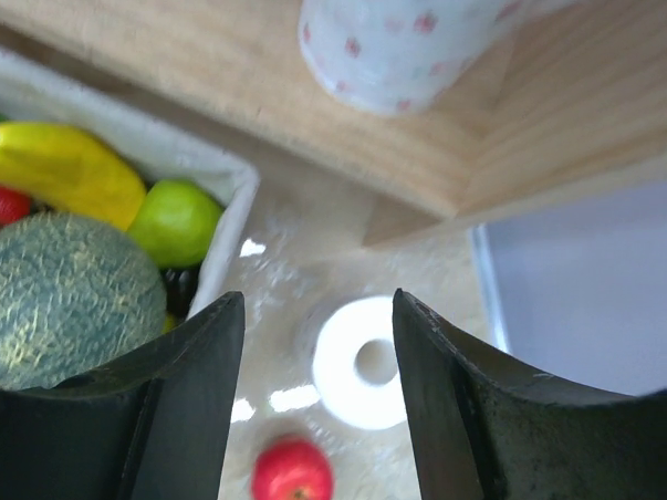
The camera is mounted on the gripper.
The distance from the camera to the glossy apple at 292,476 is 379mm.
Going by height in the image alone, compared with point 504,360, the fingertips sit higher.
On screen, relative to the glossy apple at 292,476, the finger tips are higher.
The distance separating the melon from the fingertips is 157mm.
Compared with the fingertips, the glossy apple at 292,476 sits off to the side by 24mm left.
